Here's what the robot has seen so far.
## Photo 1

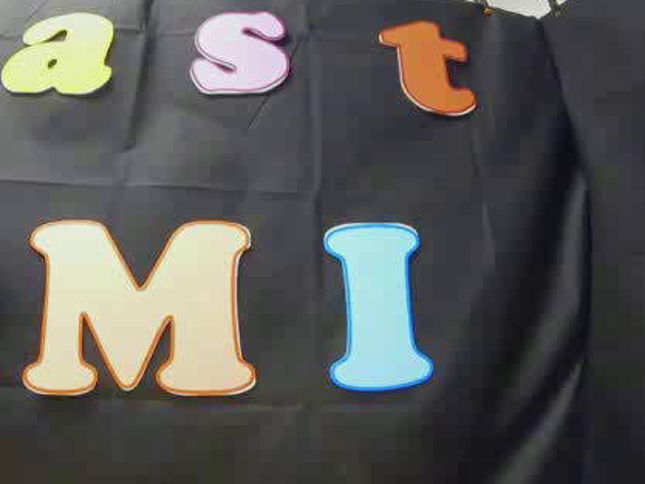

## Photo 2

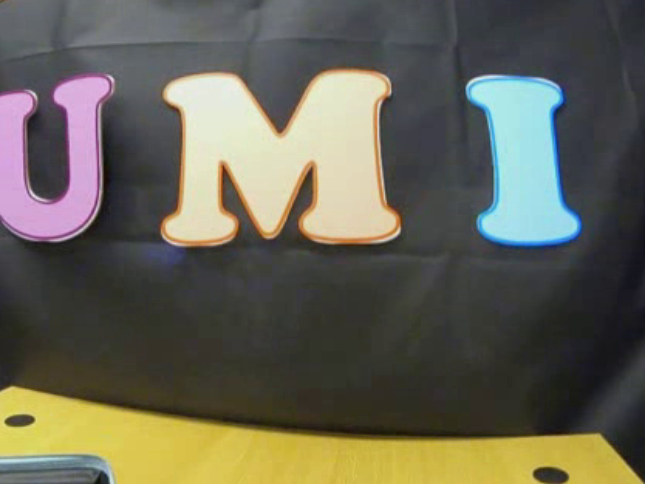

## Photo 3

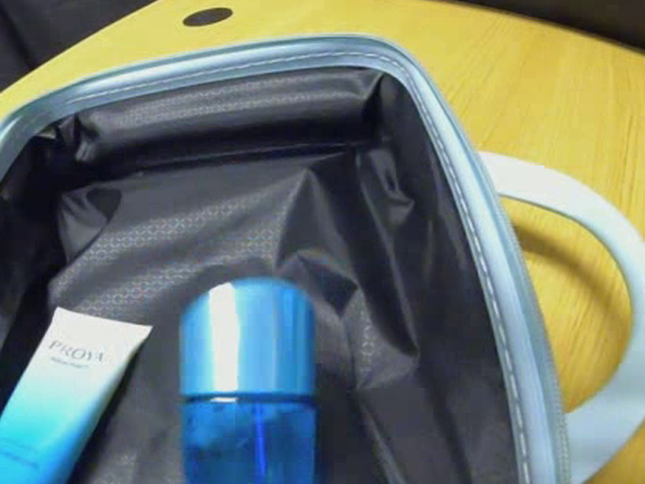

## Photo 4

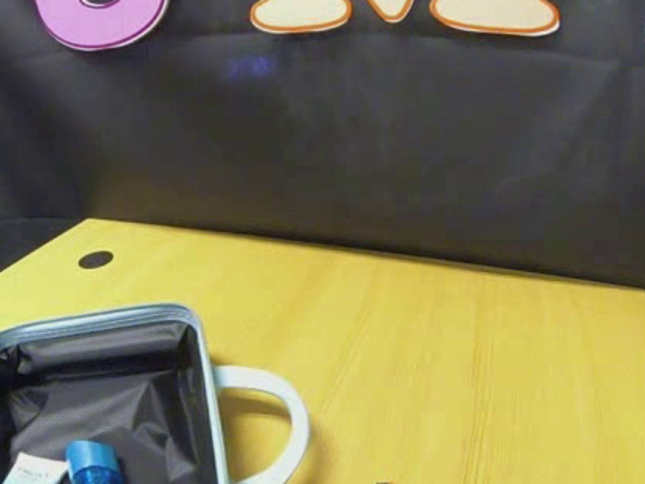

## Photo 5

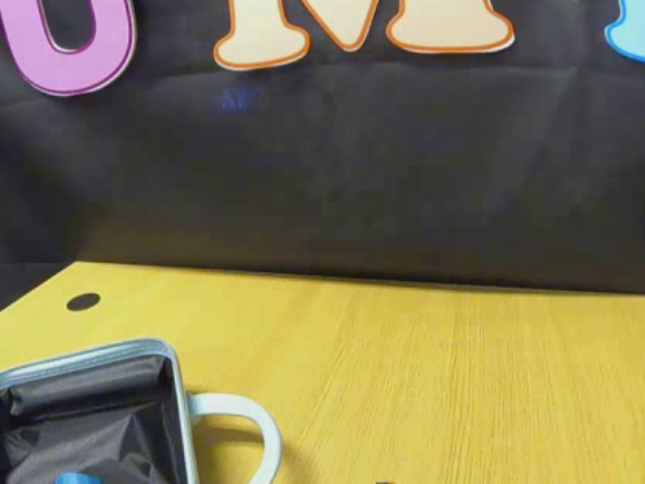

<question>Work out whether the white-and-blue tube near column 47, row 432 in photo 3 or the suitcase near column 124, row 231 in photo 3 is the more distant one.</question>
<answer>suitcase</answer>
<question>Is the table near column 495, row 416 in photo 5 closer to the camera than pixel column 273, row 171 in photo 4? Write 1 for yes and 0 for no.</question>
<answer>1</answer>
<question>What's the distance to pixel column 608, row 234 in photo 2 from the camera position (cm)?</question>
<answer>74.3</answer>
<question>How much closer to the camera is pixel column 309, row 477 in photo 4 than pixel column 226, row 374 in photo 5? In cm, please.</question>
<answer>16.1</answer>
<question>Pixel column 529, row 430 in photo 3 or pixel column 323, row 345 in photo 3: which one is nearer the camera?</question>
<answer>pixel column 529, row 430 in photo 3</answer>
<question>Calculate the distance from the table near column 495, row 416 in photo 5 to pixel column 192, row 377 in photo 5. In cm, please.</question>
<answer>32.6</answer>
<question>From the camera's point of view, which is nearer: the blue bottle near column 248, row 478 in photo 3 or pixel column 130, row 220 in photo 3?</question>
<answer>blue bottle near column 248, row 478 in photo 3</answer>
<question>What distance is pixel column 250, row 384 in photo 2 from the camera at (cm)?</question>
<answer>75.2</answer>
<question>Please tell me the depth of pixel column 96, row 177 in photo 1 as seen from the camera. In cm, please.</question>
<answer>80.0</answer>
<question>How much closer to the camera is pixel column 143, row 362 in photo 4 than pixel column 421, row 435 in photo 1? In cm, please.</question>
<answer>32.4</answer>
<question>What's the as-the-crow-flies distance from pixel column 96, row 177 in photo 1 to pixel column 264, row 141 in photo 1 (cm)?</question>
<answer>31.7</answer>
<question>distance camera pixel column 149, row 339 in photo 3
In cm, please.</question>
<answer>19.6</answer>
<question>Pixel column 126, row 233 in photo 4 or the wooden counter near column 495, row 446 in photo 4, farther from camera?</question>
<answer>pixel column 126, row 233 in photo 4</answer>
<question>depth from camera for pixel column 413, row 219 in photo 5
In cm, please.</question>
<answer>64.2</answer>
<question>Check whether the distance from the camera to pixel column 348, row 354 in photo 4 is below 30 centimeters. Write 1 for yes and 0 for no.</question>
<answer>0</answer>
